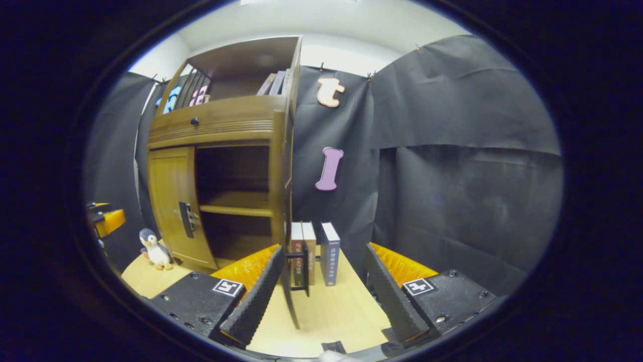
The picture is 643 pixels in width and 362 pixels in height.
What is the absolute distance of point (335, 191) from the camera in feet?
3.529

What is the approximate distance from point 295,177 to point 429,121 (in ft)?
2.742

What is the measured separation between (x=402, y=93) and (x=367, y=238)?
1167 mm

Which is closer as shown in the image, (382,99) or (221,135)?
(221,135)

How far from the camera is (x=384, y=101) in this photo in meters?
0.906

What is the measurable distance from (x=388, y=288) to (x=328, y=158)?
978 mm

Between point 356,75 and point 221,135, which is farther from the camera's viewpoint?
point 356,75

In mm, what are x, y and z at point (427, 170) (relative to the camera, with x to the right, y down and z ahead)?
(477, -77, 618)

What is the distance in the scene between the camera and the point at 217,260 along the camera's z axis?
46.7 centimetres

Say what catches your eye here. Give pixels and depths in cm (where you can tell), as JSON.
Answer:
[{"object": "toy penguin", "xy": [155, 248]}, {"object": "light wooden table", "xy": [326, 306], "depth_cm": 40.7}]

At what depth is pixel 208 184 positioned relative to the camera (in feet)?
2.245

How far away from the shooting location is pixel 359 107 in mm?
1053

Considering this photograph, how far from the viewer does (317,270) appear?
639mm

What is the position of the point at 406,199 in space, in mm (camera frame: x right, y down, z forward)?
(419, 84, 721)

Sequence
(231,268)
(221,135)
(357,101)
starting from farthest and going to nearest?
(357,101)
(221,135)
(231,268)

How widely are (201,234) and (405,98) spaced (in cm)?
120.4

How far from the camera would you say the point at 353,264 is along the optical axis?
1136 mm

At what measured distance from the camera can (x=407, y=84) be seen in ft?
2.183
